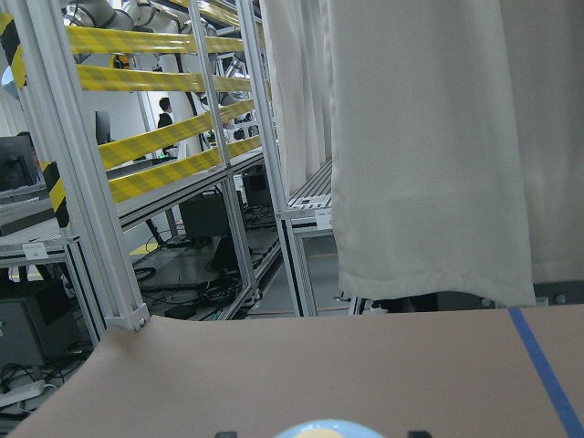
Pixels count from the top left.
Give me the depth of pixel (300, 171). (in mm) 1267 millimeters
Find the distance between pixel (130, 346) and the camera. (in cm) 46.9 centimeters
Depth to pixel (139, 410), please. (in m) 0.360 meters
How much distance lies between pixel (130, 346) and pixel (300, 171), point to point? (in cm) 87.3 centimeters
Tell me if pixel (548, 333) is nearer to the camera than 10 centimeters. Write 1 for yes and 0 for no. 0
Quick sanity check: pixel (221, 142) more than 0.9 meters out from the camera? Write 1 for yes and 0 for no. 1
